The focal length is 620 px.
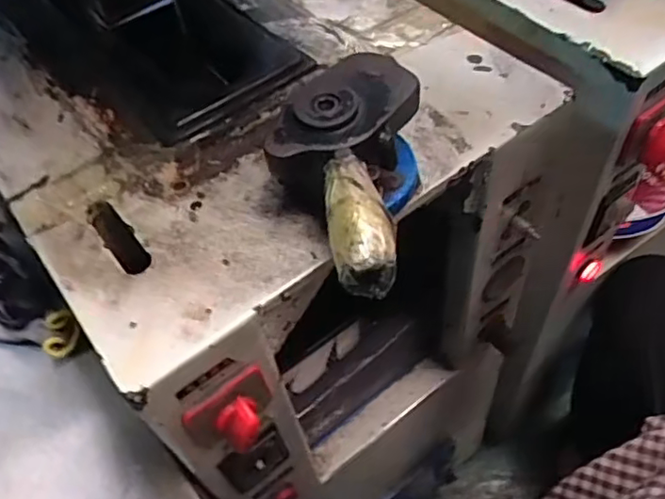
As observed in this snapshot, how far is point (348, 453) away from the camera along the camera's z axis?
0.715 metres

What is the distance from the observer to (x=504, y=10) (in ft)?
1.863

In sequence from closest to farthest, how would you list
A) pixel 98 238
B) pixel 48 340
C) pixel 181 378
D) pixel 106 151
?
1. pixel 181 378
2. pixel 98 238
3. pixel 106 151
4. pixel 48 340

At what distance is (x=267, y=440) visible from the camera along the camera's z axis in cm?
51.8

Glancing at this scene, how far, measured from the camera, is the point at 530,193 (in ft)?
1.846

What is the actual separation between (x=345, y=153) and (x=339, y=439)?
0.453 m

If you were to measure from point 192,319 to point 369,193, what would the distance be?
0.142 meters

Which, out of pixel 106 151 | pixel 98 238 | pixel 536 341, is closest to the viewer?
pixel 98 238

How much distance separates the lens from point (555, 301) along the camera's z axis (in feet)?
2.636

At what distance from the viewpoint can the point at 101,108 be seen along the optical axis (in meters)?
0.533

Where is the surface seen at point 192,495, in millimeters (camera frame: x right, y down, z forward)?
(-109, 192, 483)

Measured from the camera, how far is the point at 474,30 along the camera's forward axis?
1.842 feet

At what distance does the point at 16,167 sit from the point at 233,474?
31.0 centimetres

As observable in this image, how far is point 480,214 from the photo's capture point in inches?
20.71

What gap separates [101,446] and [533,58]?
48.5cm

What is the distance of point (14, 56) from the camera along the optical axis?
59.5 cm

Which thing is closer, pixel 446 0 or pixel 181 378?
pixel 181 378

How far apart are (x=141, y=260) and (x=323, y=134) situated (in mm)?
154

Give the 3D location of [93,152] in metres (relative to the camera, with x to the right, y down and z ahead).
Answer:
(-0.196, -0.079, 0.507)

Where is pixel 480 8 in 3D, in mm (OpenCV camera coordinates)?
(138, -224, 575)

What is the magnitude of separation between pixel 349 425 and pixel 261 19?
46.4cm

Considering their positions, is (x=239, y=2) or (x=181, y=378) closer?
(x=181, y=378)
